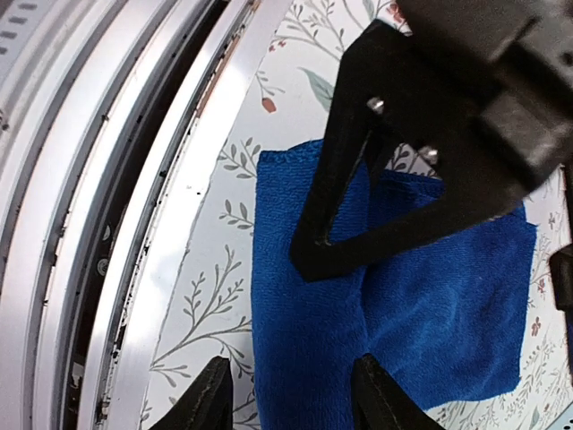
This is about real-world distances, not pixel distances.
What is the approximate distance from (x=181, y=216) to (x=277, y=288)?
0.189 ft

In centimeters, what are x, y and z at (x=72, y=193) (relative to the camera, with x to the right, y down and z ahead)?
(-10.0, -0.9, 11.8)

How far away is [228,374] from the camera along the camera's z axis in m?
0.096

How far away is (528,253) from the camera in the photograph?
16.3cm

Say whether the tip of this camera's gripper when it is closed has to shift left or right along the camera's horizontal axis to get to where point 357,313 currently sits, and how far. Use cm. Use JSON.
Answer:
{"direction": "right", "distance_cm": 2.3}

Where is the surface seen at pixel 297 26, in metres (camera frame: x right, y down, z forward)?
(0.005, -0.105, 0.150)

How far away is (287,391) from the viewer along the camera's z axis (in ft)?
0.325

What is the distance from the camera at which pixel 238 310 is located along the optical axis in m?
0.133

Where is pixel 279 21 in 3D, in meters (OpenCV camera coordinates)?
(-0.005, -0.109, 0.152)

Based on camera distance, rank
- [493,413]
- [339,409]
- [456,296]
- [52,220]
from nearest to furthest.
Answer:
1. [339,409]
2. [52,220]
3. [456,296]
4. [493,413]

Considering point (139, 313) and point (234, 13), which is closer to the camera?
point (139, 313)

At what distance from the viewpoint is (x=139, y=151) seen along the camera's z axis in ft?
0.472

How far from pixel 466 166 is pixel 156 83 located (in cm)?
14.5

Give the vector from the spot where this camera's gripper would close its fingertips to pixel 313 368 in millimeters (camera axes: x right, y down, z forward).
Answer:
(8, 2, 4)

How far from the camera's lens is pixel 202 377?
0.077m

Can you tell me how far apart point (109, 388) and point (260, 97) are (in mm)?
174

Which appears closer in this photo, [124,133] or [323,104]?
[124,133]

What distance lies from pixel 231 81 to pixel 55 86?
0.312ft

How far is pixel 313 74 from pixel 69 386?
222 mm

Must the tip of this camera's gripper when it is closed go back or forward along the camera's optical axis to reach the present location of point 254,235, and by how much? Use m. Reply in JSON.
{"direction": "forward", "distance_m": 0.026}

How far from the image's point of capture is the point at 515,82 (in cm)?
4.2

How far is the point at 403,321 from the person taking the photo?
130 millimetres

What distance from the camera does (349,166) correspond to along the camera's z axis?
0.098 meters

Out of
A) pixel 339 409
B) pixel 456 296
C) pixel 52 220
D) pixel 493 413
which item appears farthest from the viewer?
pixel 493 413

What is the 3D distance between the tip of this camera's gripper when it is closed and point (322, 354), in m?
0.012

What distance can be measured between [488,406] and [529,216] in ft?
0.506

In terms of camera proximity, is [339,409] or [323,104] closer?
[339,409]
